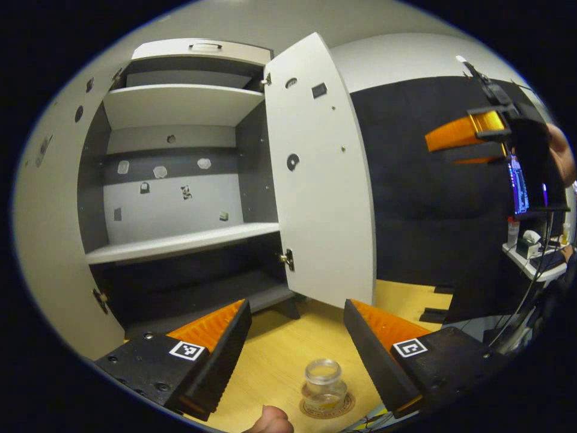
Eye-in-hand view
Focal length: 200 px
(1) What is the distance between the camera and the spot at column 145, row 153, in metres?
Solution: 0.465
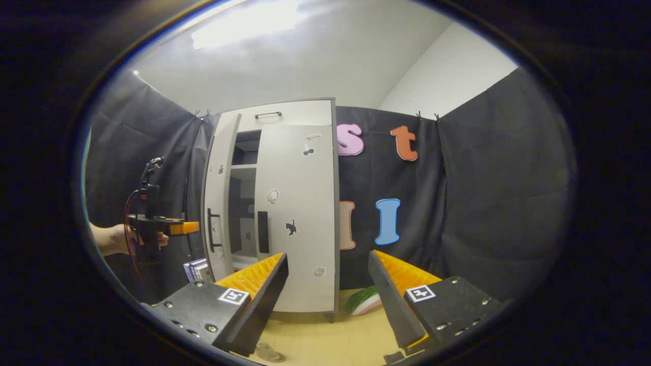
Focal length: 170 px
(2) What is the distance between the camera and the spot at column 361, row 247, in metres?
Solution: 0.855
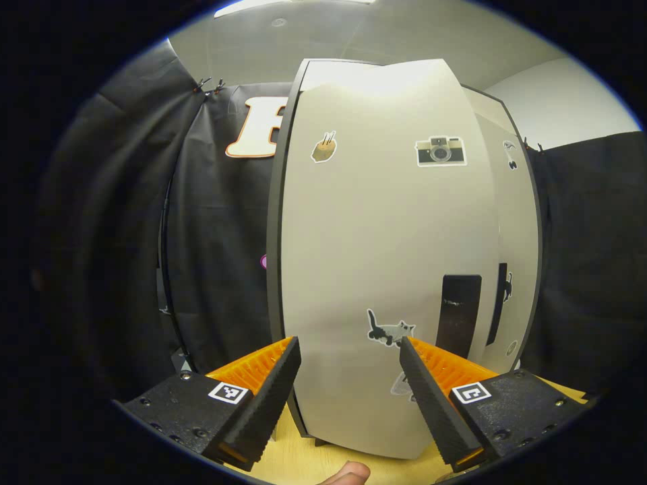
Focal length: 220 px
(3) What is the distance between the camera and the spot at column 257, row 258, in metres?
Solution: 0.633
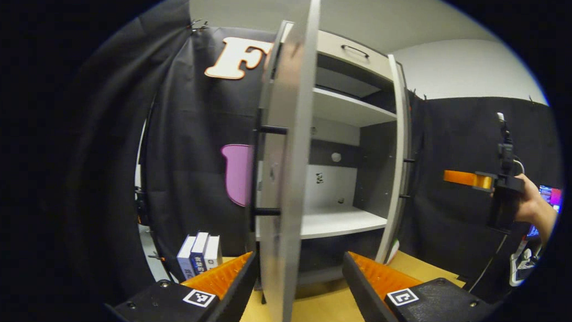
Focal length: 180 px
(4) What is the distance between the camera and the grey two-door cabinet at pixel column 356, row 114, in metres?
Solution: 0.595
